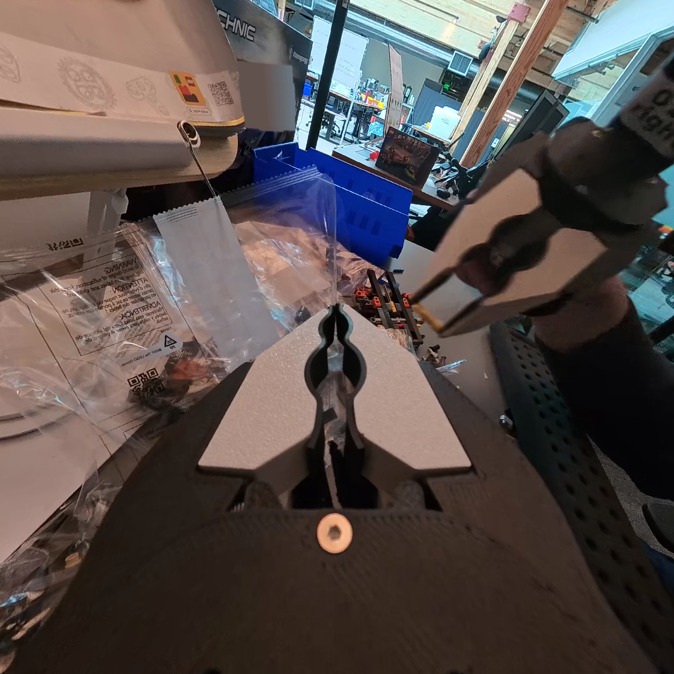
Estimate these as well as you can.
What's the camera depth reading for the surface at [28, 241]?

Approx. 30.1 cm

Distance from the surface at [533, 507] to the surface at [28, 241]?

Approx. 46.1 cm

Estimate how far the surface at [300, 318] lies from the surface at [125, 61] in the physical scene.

Approx. 16.3 cm

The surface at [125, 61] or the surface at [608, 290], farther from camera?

The surface at [608, 290]

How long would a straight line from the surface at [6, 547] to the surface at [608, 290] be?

Approx. 43.4 cm

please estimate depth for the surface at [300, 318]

Approx. 21.5 cm

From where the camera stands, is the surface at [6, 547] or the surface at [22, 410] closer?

The surface at [6, 547]

